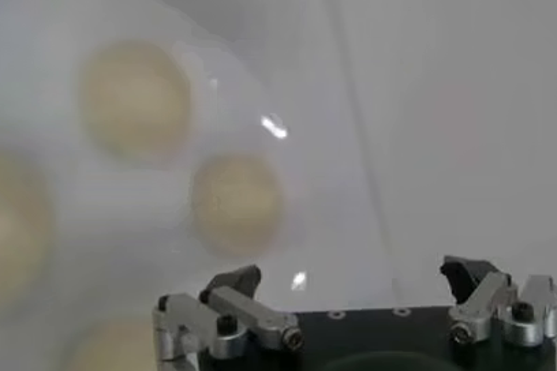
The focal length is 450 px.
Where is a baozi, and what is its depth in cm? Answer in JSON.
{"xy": [234, 199], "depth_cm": 40.0}
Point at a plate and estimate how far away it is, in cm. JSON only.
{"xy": [27, 32], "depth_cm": 28.2}
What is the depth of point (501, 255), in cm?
52.0
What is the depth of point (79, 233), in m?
0.285
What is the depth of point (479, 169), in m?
0.522
